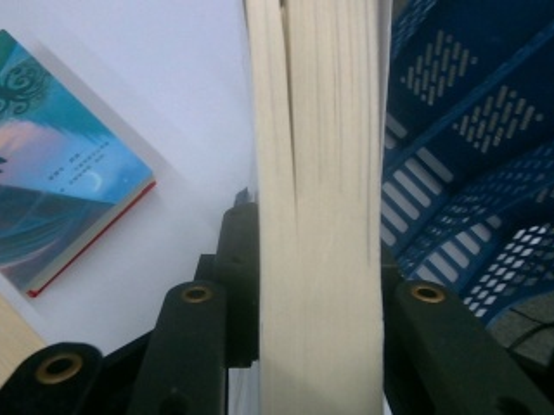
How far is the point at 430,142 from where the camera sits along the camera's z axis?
49.5 centimetres

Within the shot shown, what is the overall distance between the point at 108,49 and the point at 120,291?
30.1 cm

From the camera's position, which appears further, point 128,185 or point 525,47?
point 128,185

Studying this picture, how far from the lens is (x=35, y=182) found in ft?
1.19

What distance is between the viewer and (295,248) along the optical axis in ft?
0.24

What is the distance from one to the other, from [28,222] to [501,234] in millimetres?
538

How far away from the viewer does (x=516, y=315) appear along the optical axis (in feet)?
3.81

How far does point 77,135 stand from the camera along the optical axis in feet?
1.25

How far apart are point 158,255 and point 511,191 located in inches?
13.64

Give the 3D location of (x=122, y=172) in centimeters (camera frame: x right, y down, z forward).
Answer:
(-16.0, -3.6, 37.8)

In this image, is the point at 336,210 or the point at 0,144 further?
the point at 0,144

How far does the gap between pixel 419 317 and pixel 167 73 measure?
1.541 ft

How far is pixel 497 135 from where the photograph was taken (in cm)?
41.9

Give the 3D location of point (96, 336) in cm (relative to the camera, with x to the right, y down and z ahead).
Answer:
(-18.6, 13.3, 37.5)

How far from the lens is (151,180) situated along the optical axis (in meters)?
0.40

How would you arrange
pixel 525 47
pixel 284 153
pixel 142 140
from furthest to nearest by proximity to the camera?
pixel 142 140
pixel 525 47
pixel 284 153

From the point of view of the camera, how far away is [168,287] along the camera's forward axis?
40.1 centimetres
